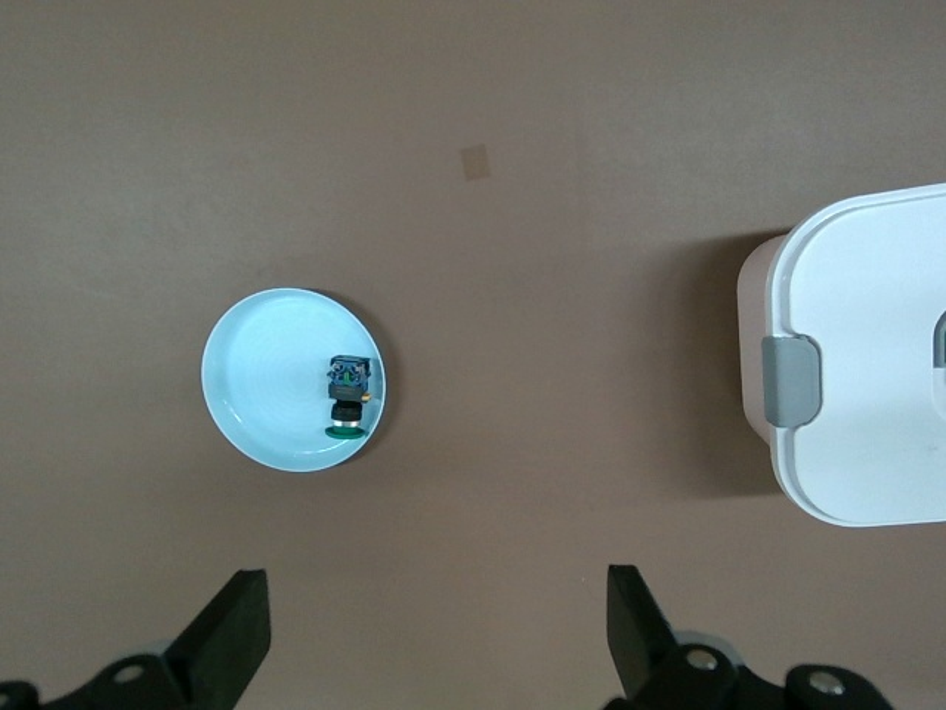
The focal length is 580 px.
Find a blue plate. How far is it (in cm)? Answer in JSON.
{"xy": [257, 377], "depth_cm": 57.6}
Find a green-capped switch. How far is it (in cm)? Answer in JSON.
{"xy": [349, 395], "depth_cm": 54.8}
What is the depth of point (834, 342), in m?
0.39
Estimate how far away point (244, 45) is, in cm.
52.4
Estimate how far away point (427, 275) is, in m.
0.55
